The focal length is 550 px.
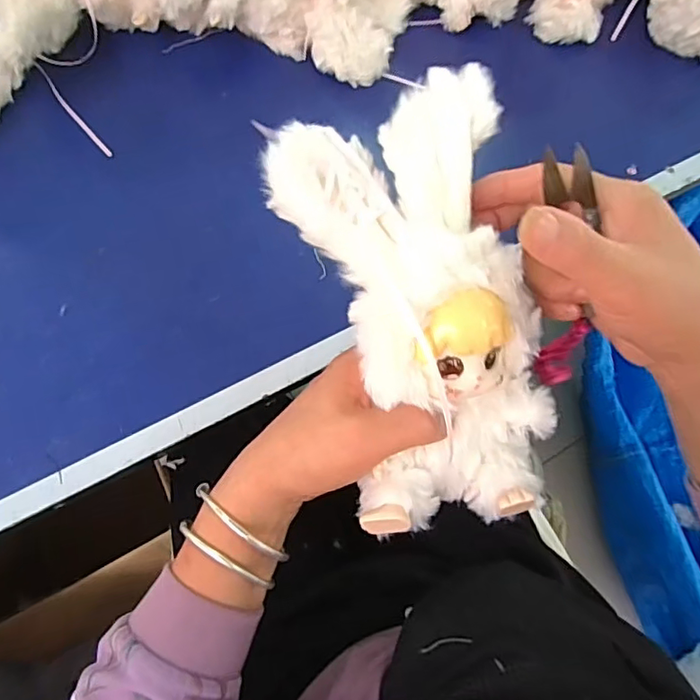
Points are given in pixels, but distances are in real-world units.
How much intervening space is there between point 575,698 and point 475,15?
540 millimetres

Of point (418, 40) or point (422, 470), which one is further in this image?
point (418, 40)

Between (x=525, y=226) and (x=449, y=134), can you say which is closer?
(x=525, y=226)

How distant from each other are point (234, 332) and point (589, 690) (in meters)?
0.305

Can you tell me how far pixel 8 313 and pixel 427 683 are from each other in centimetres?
39.2

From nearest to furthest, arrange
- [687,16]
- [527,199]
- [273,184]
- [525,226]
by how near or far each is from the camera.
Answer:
1. [525,226]
2. [273,184]
3. [527,199]
4. [687,16]

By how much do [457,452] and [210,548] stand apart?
14.7 centimetres

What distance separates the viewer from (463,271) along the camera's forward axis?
0.262 meters

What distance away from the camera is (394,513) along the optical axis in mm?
293

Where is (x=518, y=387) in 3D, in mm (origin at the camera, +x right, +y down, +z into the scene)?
(86, 19, 304)

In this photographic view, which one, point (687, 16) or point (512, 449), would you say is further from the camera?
point (687, 16)

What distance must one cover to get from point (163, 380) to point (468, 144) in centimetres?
25.6

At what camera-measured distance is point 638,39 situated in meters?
0.534

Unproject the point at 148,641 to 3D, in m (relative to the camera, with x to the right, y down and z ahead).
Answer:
(-0.112, 0.160, 0.292)

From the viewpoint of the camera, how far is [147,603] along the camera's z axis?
1.012ft

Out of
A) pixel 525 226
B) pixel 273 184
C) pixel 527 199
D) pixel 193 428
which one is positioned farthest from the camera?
pixel 193 428

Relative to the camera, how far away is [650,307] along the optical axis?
0.263m

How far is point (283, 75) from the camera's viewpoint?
1.616 ft

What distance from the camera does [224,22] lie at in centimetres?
46.8

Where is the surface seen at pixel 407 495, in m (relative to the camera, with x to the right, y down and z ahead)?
(0.027, 0.076, 0.294)

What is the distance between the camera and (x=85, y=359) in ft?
1.265

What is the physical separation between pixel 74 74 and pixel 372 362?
43.0cm

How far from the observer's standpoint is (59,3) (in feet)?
1.448
